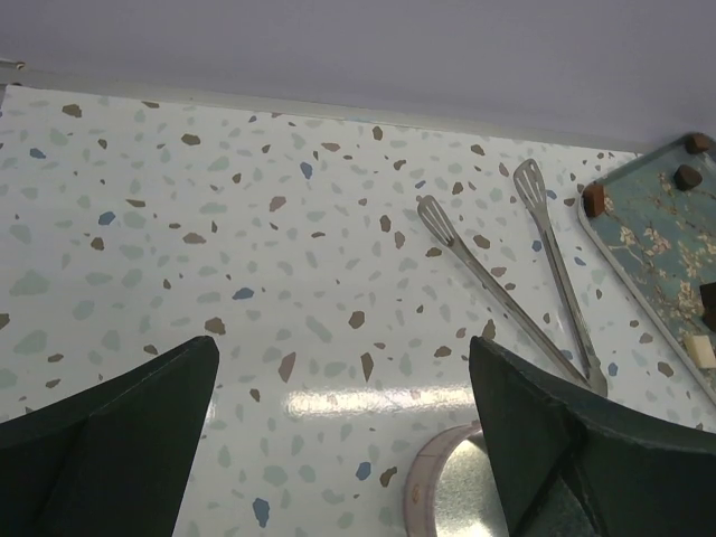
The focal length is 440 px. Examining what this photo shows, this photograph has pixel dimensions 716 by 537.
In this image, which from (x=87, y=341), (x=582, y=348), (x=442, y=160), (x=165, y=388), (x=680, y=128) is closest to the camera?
(x=165, y=388)

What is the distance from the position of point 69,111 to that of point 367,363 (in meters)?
0.389

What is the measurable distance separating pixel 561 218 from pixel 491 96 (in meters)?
0.171

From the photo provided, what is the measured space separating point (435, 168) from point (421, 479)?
0.335 m

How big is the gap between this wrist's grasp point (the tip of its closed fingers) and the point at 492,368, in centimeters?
5.2

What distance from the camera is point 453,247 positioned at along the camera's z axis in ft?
1.570

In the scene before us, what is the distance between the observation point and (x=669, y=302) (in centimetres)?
51.5

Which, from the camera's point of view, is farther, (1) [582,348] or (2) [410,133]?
(2) [410,133]

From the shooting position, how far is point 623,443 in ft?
0.203

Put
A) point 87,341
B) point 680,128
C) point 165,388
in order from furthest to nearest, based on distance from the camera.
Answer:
point 680,128 → point 87,341 → point 165,388

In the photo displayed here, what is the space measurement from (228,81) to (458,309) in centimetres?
35.2

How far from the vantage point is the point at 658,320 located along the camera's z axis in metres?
0.500

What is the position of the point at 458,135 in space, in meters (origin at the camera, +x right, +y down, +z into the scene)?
(0.116, -0.169, 0.541)

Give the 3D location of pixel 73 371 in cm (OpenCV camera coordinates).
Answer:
(-23.7, 8.1, 35.1)

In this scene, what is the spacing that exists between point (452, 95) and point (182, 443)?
0.504 metres

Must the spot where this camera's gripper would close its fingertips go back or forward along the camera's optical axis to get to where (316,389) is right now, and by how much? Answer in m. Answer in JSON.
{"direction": "forward", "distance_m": 0.242}

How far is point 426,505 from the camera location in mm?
326

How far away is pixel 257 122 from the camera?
481mm

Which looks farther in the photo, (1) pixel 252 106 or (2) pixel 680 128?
(2) pixel 680 128

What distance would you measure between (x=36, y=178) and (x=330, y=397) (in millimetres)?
340

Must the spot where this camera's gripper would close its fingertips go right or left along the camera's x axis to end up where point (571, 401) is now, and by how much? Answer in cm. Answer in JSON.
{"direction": "right", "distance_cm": 5.0}

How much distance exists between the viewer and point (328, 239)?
44.7 centimetres

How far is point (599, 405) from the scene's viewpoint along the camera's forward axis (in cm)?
8.6

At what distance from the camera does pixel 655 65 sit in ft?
1.650

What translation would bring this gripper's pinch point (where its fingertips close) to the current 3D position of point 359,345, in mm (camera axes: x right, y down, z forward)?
(3, 45, 266)

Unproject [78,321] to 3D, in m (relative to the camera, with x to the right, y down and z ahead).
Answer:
(-0.242, 0.042, 0.366)
